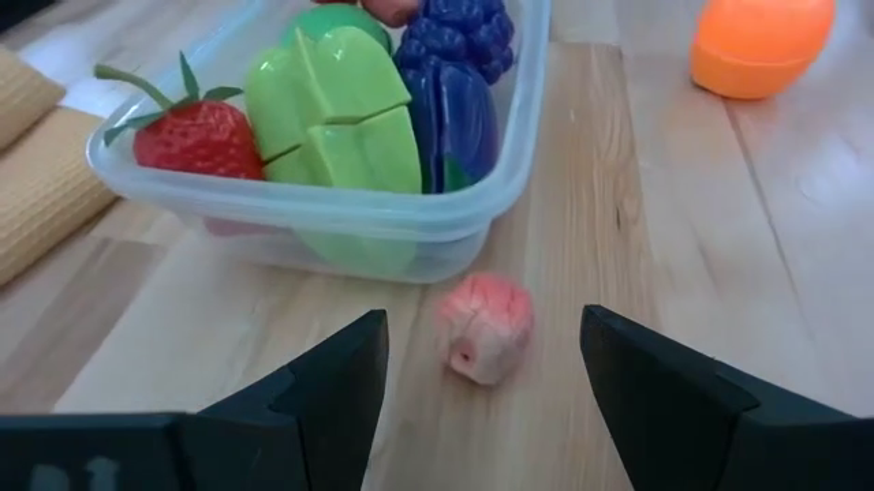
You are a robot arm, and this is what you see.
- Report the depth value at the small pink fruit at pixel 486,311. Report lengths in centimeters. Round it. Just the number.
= 12
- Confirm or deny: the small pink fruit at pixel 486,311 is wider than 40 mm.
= no
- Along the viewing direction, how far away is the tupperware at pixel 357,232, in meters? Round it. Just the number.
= 0.11
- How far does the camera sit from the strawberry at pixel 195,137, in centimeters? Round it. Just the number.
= 12
